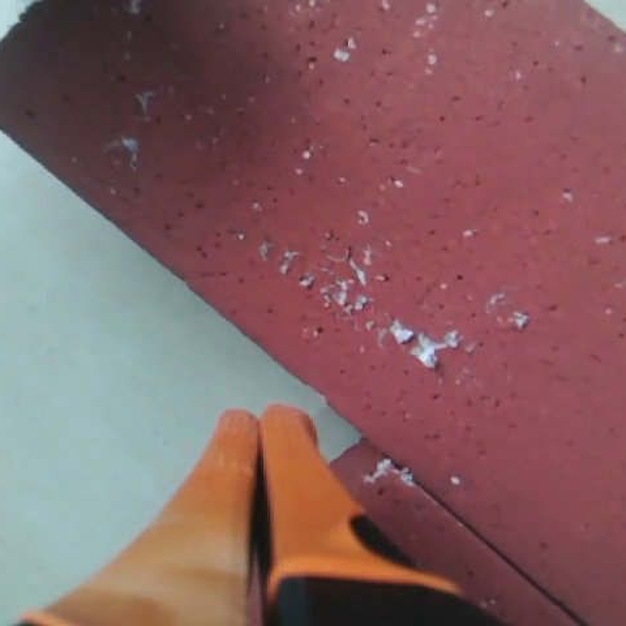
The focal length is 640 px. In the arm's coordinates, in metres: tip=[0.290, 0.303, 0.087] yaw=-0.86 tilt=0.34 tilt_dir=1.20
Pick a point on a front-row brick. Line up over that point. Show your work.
Front-row brick: pixel (425, 549)
Where the gripper would land: (287, 400)
Gap right in the picture ≈ 0.035 m
Gap up in the picture ≈ -0.036 m
Picture right, in the arm's axes = (cos(yaw), sin(yaw)) = (cos(-0.86), sin(-0.86)) = (0.652, -0.758)
Picture up, in the arm's axes = (-sin(yaw), cos(yaw)) = (0.758, 0.652)
Move = gap right × picture right + gap up × picture up = 0.035 × (0.652, -0.758) + (-0.036) × (0.758, 0.652) = (-0.004, -0.050) m
Target = tip + move = (0.290, 0.303) + (-0.004, -0.050) = (0.286, 0.253) m
Length of the move = √((-0.004)² + (-0.050)²) = 0.050 m
Already lined up (within 0.02 m)? 0.050 ≥ 0.02, so no
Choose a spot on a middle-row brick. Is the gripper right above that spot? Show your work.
Middle-row brick: pixel (436, 236)
Where the gripper would land: (287, 400)
Gap right in the picture ≈ 0.037 m
Gap up in the picture ≈ 0.042 m
Picture right, in the arm's axes = (cos(yaw), sin(yaw)) = (cos(-0.86), sin(-0.86)) = (0.652, -0.758)
Picture up, in the arm's axes = (-sin(yaw), cos(yaw)) = (0.758, 0.652)
Move = gap right × picture right + gap up × picture up = 0.037 × (0.652, -0.758) + 0.042 × (0.758, 0.652) = (0.056, -0.001) m
Target = tip + move = (0.290, 0.303) + (0.056, -0.001) = (0.346, 0.302) m
Length of the move = √(0.056² + (-0.001)²) = 0.056 m
Lined up (within 0.02 m)? 0.056 ≥ 0.02, so no
